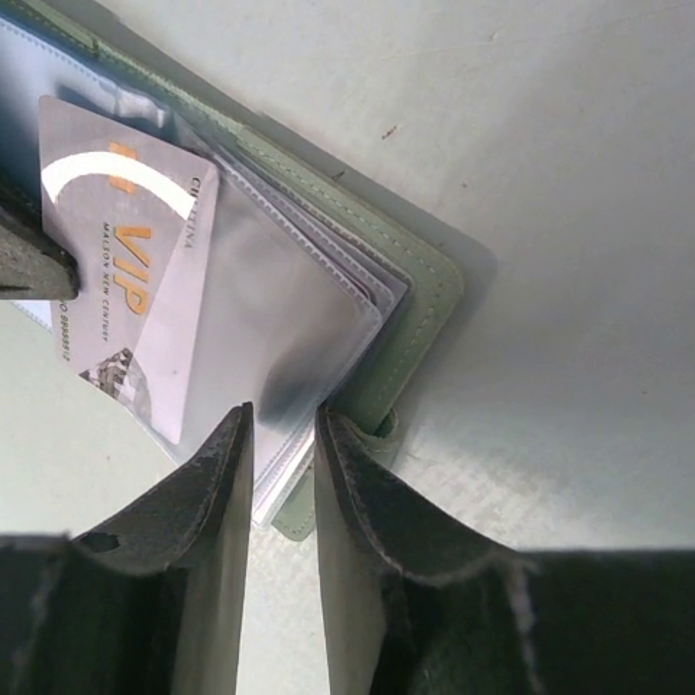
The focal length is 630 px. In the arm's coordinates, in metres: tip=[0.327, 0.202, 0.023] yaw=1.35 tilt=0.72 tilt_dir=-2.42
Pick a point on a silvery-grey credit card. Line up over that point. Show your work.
Silvery-grey credit card: pixel (128, 187)
Where the gripper would land: (286, 415)
Gap right in the picture: about -0.046 m
Gap up in the picture: about 0.048 m
Picture right, in the arm's axes = (cos(yaw), sin(yaw)) = (cos(1.35), sin(1.35)) = (0.219, 0.976)
Picture up, in the arm's axes = (-sin(yaw), cos(yaw)) = (-0.976, 0.219)
Move = gap right * picture right + gap up * picture up = -0.046 * (0.219, 0.976) + 0.048 * (-0.976, 0.219) = (-0.057, -0.034) m
Target = tip + move = (0.327, 0.202) + (-0.057, -0.034) = (0.270, 0.168) m
Length of the move = sqrt((-0.057)^2 + (-0.034)^2) = 0.066 m
Lined up to begin with (within 0.02 m)? 0.066 >= 0.02, so no
